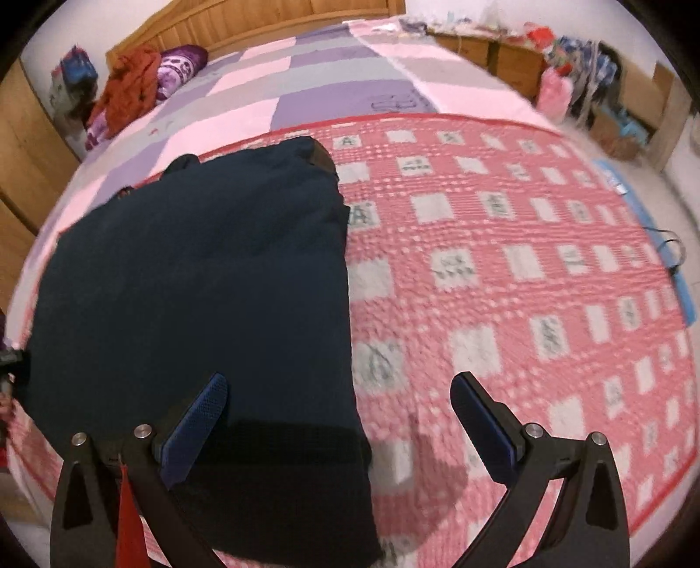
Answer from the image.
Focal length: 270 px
depth from camera for the surface at 503,170
[A] 0.296 metres [B] 0.158 metres [C] 0.555 metres

A

What's the distance from my viewpoint to the surface at 534,205?
[A] 0.263 metres [B] 0.175 metres [C] 0.394 metres

A

How far does the camera sit from the surface at 457,116?
[A] 0.204 metres [B] 0.376 metres [C] 0.111 metres

B

Say the depth of the surface at 568,291.
[A] 0.205 metres [B] 0.101 metres

A

Distance of the surface at 419,102 from the lens?
[A] 0.414 metres [B] 0.673 metres [C] 0.254 metres

A

what is distance of the surface at 388,162 to the camera
[A] 0.317 metres [B] 0.128 metres [C] 0.202 metres [D] 0.081 metres

A

